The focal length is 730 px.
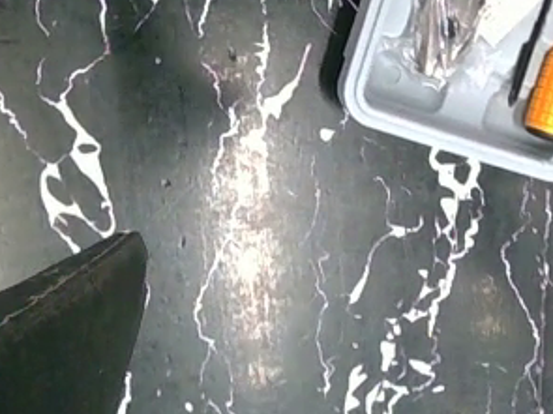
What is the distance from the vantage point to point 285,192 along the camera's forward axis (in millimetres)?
317

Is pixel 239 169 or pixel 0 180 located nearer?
pixel 0 180

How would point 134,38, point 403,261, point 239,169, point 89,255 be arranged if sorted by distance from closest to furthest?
point 89,255, point 134,38, point 239,169, point 403,261

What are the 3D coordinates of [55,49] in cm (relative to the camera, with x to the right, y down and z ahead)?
(-8.2, -5.9, 28.2)

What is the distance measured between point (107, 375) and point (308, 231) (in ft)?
0.642

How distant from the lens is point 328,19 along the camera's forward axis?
30.2 centimetres

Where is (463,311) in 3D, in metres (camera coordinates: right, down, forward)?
(0.092, 0.051, 0.353)

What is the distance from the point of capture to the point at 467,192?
1.107ft

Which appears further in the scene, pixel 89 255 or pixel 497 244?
pixel 497 244

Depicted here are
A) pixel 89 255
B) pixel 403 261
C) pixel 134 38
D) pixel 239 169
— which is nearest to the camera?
pixel 89 255

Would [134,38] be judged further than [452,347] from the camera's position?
No

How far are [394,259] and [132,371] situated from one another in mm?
124

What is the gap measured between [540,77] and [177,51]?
159mm

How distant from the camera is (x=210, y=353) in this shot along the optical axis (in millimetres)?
327

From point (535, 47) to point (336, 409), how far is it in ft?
0.625

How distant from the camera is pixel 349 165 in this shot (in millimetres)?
320

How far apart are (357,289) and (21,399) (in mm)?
246

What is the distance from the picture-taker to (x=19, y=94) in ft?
0.929

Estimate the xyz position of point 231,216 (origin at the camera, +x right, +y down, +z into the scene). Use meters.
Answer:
(-0.018, 0.004, 0.314)

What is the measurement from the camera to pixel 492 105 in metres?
0.313

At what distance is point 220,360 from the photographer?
0.329 metres

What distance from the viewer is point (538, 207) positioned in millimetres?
349
